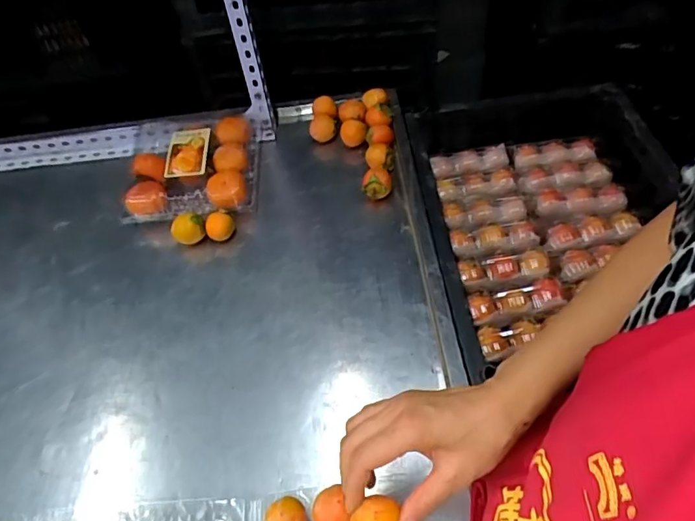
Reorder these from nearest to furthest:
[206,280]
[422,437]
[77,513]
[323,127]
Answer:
1. [422,437]
2. [77,513]
3. [206,280]
4. [323,127]

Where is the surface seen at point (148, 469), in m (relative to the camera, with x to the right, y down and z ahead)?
(-0.217, 0.229, 0.568)

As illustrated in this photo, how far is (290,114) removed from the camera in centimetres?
90.3

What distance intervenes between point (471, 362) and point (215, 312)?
1.143 ft

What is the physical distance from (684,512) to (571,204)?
2.018 ft

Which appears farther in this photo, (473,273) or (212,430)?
(473,273)

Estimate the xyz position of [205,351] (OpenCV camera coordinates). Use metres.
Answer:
(-0.178, 0.114, 0.651)

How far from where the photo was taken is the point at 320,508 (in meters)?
0.480

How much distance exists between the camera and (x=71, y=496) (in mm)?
569

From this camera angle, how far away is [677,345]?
0.215 meters

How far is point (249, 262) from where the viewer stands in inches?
28.81

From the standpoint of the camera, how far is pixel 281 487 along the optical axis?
548 mm

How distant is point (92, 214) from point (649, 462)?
0.851m

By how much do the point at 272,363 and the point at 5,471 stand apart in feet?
1.035

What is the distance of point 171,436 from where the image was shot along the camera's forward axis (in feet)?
1.942

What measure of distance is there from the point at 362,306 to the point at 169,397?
259mm

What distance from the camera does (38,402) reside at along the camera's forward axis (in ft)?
2.072

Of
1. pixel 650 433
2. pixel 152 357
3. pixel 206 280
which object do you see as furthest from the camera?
pixel 206 280

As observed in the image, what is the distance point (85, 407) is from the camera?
62.5cm

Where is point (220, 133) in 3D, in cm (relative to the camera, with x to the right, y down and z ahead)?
(-20.7, -20.7, 84.3)

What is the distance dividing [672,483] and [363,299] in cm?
49.3

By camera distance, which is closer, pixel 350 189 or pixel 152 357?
pixel 152 357

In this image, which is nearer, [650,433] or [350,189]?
[650,433]
